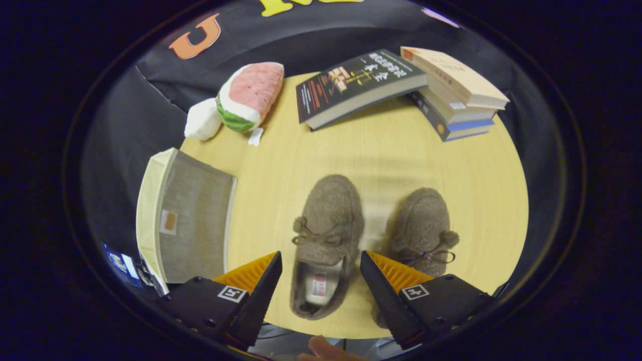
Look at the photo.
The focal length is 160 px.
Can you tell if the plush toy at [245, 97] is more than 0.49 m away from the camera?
no
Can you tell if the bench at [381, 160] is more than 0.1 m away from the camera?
yes
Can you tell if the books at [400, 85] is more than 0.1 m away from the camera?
yes
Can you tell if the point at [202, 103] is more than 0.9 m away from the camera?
no
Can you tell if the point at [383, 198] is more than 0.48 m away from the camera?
no
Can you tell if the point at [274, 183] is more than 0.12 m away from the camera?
yes
